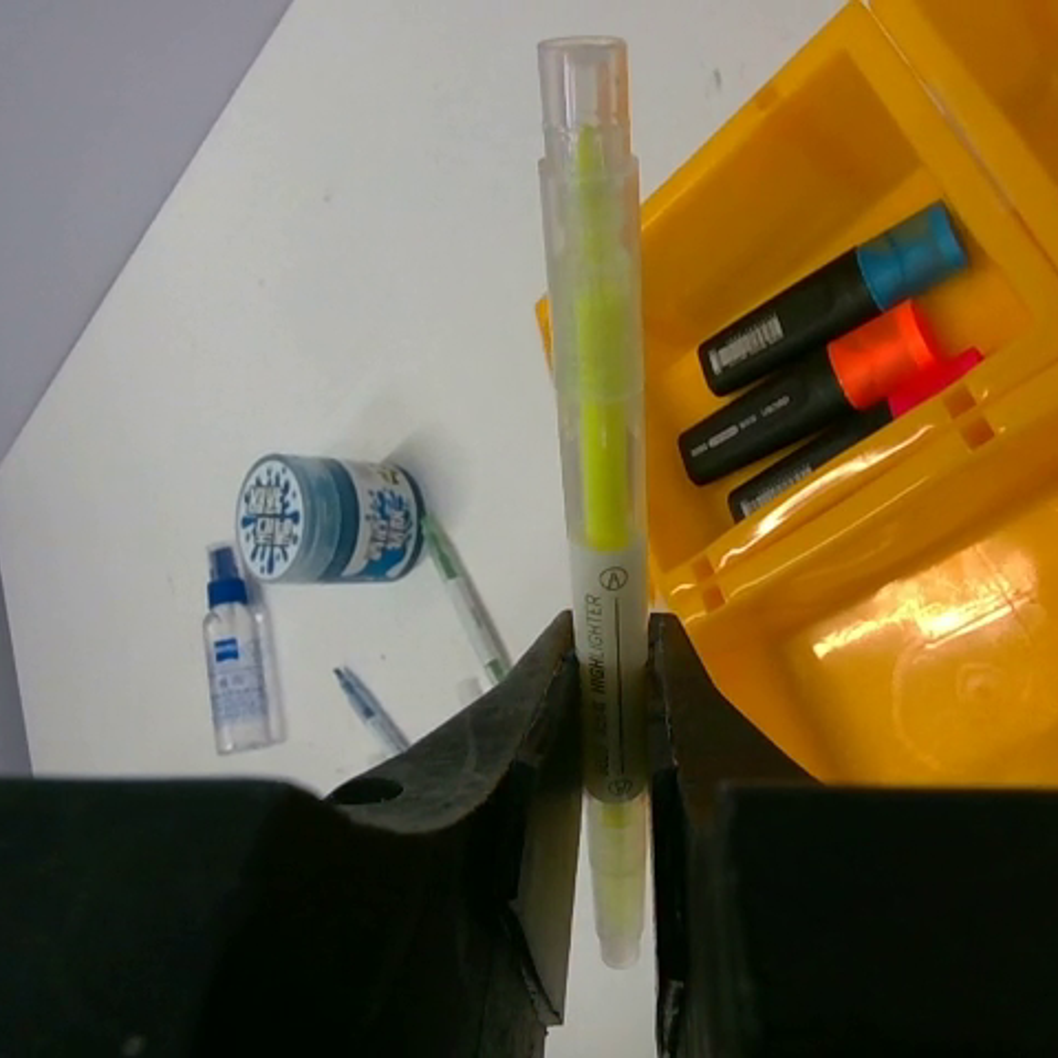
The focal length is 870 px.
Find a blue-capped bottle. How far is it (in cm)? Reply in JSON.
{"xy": [232, 629], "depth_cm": 52.3}
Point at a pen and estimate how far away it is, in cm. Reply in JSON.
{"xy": [591, 166], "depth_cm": 8.0}
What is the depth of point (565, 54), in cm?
7.6
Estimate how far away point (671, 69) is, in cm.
37.1
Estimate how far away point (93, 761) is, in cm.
67.9
